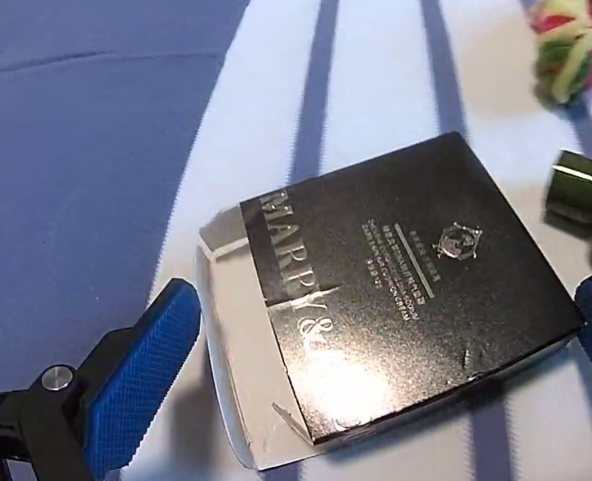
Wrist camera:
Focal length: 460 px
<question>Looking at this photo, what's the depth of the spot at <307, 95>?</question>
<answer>7.0 in</answer>
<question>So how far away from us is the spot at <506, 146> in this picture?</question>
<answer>5.7 in</answer>
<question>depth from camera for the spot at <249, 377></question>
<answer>4.9 in</answer>
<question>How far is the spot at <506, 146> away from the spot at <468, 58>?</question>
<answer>2.1 in</answer>
